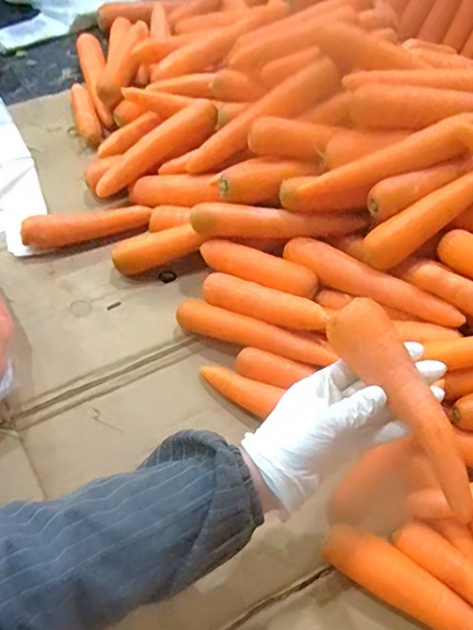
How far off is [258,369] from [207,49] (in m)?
0.499

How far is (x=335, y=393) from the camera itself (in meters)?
0.368

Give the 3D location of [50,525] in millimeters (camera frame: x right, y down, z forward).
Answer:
(-116, 132, 291)

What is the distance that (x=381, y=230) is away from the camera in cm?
55.0

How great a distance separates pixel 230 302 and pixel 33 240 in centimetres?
25.9

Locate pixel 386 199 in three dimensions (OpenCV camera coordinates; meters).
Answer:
(0.155, -0.112, 0.558)

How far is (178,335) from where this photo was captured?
596 millimetres

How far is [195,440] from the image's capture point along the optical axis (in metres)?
0.337

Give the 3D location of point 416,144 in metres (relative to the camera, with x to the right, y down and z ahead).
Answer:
(0.182, -0.165, 0.557)

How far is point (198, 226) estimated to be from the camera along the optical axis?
61.1 centimetres

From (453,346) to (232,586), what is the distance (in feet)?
1.036

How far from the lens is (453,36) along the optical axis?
79.8 centimetres

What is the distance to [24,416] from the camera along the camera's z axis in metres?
0.518

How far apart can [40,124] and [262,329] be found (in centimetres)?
48.1

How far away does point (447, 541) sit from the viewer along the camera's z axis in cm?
43.3

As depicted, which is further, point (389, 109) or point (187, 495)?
point (389, 109)

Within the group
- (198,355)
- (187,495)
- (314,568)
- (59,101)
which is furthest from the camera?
(59,101)

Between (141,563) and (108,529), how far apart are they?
0.030 meters

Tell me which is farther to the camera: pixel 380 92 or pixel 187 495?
pixel 380 92

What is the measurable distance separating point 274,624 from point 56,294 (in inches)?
17.45

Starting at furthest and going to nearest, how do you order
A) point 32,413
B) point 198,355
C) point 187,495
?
point 198,355
point 32,413
point 187,495

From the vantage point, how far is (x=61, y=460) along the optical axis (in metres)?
0.497
